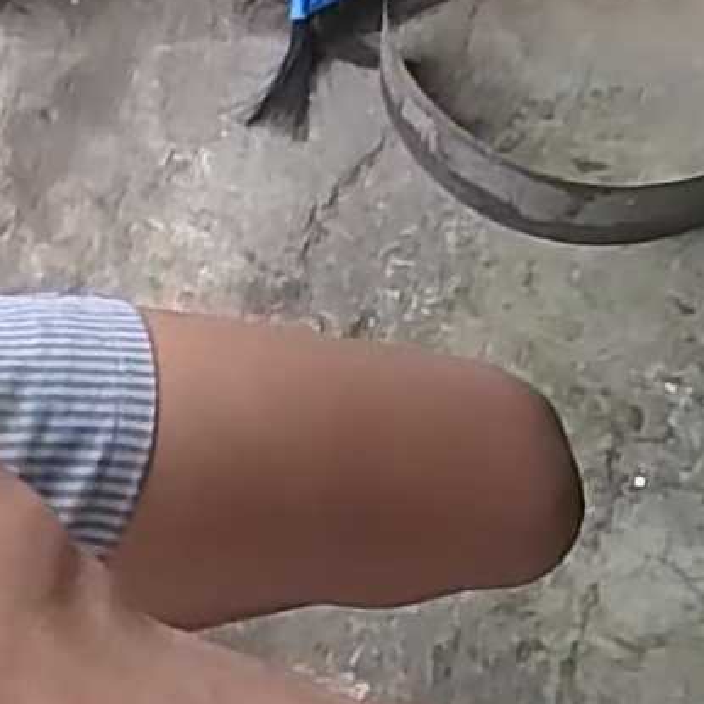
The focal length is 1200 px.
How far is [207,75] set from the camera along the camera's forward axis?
1.260 m

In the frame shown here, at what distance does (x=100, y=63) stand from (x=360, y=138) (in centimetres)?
29.8

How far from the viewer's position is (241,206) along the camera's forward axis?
3.877 ft

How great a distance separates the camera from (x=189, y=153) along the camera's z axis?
1.205 metres

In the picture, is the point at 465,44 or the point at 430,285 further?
the point at 465,44

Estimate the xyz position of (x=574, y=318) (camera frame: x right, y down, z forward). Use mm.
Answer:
(209, -32, 1134)

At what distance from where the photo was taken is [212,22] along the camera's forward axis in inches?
51.47

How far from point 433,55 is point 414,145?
162 millimetres

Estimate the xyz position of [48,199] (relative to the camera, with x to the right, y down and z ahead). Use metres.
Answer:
(-0.303, -0.153, 1.194)

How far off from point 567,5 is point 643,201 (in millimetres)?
315

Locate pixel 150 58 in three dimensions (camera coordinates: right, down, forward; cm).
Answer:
(-21.6, -31.4, 127.3)

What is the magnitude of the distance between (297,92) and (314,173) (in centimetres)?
11.6

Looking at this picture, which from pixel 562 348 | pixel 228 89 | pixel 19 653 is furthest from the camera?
pixel 228 89

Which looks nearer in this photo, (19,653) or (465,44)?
(19,653)

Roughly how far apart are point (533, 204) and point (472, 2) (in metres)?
0.307

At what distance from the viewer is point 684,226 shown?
3.792ft

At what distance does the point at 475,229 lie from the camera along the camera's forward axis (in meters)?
1.185

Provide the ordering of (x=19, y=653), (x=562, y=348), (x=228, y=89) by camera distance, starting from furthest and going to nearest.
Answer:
(x=228, y=89) → (x=562, y=348) → (x=19, y=653)

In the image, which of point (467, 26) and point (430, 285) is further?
point (467, 26)

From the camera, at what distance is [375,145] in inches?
48.10

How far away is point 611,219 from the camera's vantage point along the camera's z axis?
112.2cm

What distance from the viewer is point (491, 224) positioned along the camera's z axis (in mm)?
1181
